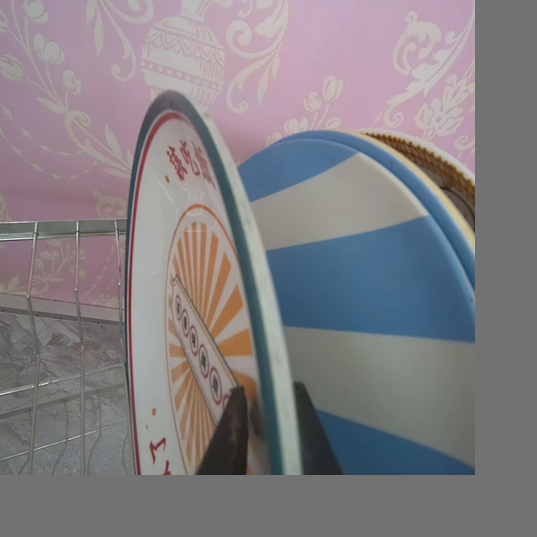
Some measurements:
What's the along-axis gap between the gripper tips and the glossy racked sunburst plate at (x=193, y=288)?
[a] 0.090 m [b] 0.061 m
b
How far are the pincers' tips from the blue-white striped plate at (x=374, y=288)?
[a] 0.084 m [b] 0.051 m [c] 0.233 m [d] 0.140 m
b
